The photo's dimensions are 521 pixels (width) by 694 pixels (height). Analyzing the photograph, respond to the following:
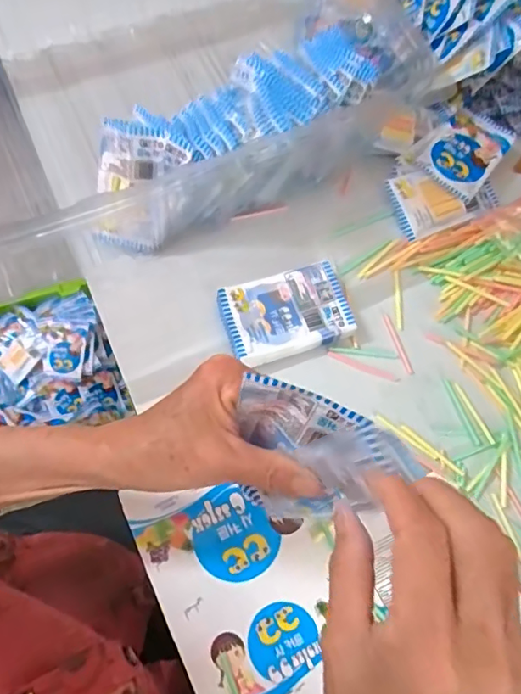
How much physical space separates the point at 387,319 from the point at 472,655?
0.33m

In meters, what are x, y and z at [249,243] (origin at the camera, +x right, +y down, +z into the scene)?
(-0.011, -0.097, 0.490)

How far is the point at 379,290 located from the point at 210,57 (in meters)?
0.34

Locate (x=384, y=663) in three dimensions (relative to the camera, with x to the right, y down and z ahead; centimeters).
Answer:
(4.3, 10.8, 17.9)

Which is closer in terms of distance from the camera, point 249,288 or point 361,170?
point 249,288

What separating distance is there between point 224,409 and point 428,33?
0.47 meters

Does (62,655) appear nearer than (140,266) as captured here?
Yes

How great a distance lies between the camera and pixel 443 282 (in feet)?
1.59

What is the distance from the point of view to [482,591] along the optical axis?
18.3 centimetres

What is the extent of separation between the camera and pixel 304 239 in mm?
501

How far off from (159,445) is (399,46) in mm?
490

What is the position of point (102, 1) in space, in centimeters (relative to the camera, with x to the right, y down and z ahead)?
(-17.1, -37.4, 56.6)

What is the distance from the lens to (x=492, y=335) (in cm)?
46.7

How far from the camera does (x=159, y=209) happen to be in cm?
43.7

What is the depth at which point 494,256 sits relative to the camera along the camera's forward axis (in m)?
0.48

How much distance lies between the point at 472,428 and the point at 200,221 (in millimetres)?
295

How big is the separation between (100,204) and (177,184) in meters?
0.09

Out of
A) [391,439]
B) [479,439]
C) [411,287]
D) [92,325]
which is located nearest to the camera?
[391,439]

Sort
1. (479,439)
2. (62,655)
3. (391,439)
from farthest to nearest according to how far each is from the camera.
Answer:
(479,439), (62,655), (391,439)

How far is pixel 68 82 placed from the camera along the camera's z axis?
55.6 cm

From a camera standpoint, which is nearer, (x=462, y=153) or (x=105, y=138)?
(x=105, y=138)

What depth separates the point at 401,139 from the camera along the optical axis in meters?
0.52

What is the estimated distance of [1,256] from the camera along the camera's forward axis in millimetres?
339
